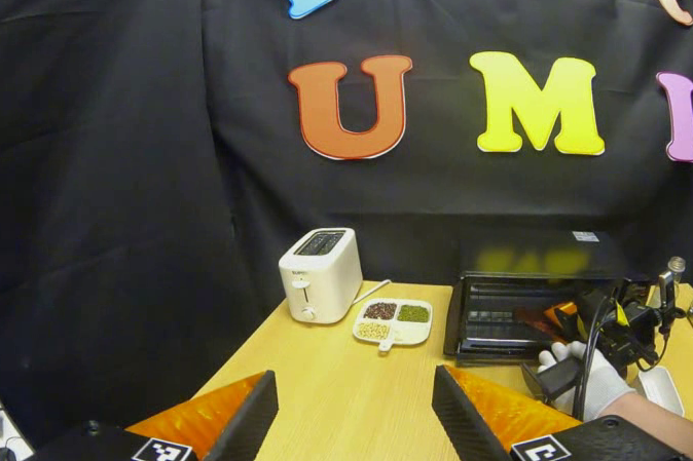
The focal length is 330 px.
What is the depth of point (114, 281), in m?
0.590
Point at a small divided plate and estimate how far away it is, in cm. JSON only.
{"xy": [381, 327], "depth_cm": 61.0}
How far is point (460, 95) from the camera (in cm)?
67.9
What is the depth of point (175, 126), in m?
0.649
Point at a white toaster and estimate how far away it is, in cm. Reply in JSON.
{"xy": [322, 260], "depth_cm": 61.1}
